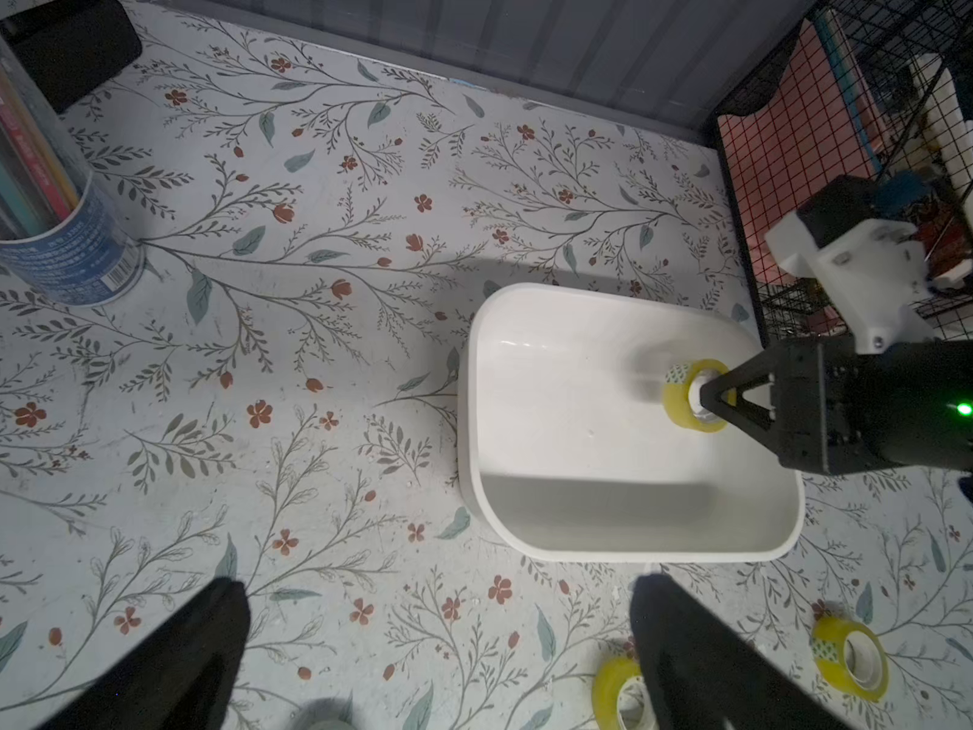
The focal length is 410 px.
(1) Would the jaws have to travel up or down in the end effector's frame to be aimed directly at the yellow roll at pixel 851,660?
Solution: Down
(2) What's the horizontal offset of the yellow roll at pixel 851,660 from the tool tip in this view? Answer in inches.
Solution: 13.0 in to the right
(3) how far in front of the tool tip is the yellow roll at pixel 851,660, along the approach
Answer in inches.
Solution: About 5.0 in
